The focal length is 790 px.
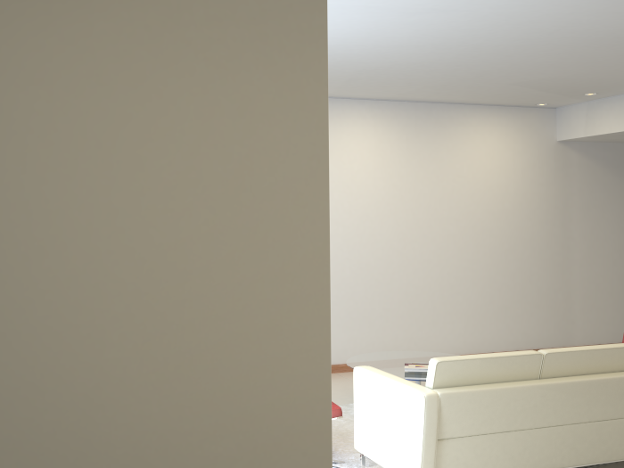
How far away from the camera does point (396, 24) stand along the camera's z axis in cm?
577

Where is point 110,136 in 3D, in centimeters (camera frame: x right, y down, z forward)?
(-65, -31, 250)

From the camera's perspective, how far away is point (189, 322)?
261 cm

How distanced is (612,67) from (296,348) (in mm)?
6006

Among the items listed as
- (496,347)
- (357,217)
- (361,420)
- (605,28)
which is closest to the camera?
(361,420)

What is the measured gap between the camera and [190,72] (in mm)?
2596

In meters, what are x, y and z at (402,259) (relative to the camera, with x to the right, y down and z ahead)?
(1.08, 0.31, 9.53)

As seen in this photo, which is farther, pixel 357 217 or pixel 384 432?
pixel 357 217

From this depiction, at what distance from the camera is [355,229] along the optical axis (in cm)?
928

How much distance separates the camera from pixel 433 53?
269 inches

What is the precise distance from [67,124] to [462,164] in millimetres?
7851

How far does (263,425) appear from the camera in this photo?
2.71 meters

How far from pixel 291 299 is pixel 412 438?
2436mm

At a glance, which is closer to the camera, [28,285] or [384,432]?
[28,285]

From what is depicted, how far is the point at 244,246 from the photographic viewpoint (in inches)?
105

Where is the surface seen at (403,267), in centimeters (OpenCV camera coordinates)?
(109, 40, 953)

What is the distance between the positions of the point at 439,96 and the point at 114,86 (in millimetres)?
7176

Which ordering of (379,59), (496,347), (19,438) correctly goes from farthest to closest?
(496,347) → (379,59) → (19,438)

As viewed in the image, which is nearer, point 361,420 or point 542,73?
point 361,420

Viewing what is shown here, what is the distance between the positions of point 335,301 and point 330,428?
6.39 m

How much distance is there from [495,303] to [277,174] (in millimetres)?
7766

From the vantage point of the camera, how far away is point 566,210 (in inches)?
411

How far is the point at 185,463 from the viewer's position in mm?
2611
